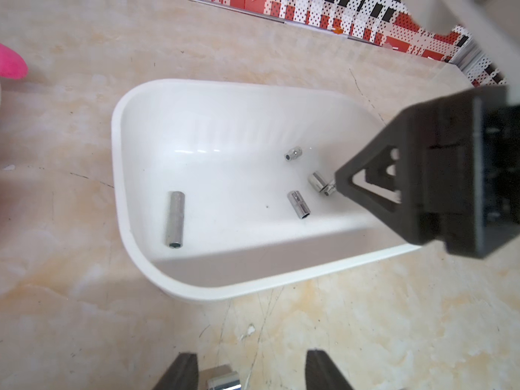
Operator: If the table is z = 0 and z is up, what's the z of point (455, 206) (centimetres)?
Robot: ~13 cm.
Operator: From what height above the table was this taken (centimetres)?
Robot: ~20 cm.
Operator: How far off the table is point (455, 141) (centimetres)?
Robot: ~15 cm.
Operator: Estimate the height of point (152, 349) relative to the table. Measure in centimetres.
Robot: ~0 cm.
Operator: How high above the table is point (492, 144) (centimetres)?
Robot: ~15 cm.
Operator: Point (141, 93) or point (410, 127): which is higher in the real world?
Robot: Point (410, 127).
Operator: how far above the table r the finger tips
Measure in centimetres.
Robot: ~9 cm.
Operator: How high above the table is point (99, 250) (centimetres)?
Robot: ~0 cm.
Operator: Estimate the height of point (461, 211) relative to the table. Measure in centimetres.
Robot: ~13 cm.
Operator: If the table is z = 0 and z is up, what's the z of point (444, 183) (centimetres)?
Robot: ~13 cm.
